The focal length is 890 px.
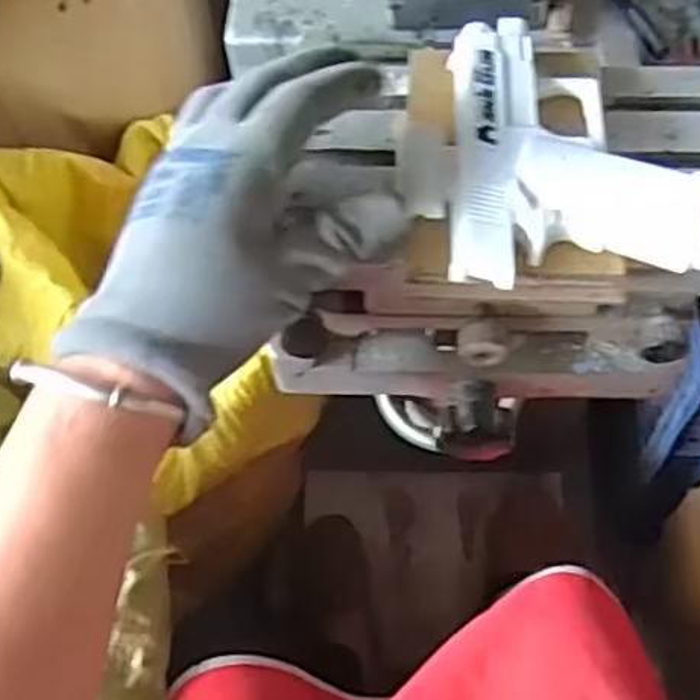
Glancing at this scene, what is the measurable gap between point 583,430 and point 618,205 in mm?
804

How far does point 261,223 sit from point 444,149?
9.9 centimetres

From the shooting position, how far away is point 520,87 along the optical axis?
0.382 m

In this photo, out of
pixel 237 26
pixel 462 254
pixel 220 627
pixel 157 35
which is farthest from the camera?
pixel 220 627

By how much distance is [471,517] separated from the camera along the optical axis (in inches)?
43.32

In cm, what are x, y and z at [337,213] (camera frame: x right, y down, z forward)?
(-0.4, -5.1, 32.7)

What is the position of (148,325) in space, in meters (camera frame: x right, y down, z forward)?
(-0.067, -0.008, 0.297)

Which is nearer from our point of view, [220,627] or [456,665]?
[456,665]

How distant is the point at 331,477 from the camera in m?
1.139

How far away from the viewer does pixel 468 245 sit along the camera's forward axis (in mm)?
345

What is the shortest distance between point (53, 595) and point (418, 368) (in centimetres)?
20.1

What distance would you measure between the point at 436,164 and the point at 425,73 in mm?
67

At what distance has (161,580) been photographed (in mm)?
637

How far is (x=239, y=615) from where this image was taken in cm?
109.1

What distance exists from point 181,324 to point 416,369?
0.158 meters

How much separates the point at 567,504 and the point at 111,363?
891 mm

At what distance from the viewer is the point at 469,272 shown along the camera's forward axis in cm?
34.6

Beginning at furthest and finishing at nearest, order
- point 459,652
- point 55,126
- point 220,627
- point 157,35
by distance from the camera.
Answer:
point 220,627
point 55,126
point 157,35
point 459,652

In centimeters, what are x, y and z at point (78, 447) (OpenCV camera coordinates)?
(-8.8, 3.2, 29.4)

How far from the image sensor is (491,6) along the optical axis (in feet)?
1.724

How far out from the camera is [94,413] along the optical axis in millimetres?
296

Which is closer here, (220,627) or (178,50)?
(178,50)

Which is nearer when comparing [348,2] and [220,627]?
[348,2]
